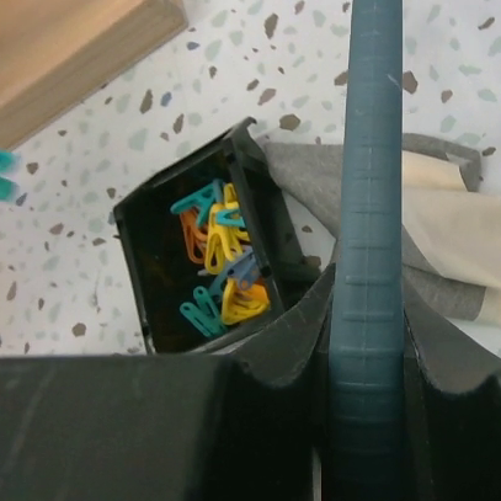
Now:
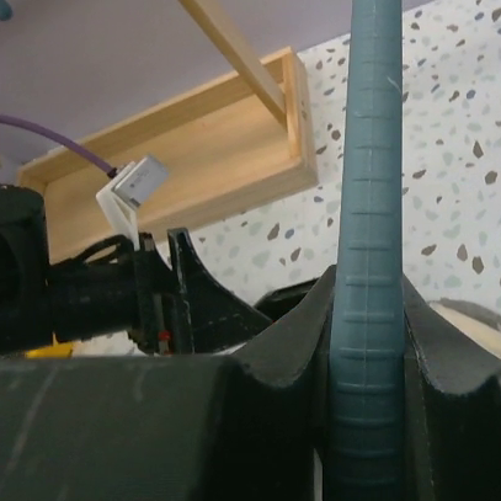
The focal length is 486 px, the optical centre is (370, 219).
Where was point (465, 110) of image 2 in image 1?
out of view
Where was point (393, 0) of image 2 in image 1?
moved
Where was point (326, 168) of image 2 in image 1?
[195, 1]
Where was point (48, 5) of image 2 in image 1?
out of view
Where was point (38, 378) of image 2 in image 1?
on the gripper
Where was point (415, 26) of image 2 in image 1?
out of view
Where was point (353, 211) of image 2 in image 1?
moved
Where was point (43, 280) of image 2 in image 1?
moved
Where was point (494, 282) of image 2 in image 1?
[434, 100]
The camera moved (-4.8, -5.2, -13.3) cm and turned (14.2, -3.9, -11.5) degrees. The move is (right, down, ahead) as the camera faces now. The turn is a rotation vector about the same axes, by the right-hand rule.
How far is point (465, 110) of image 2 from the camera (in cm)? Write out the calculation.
In image 1: out of view, so can't triangulate
Depth ≈ 64.3 cm
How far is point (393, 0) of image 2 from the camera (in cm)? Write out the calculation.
In image 1: it moved, so can't triangulate
Depth ≈ 10.3 cm
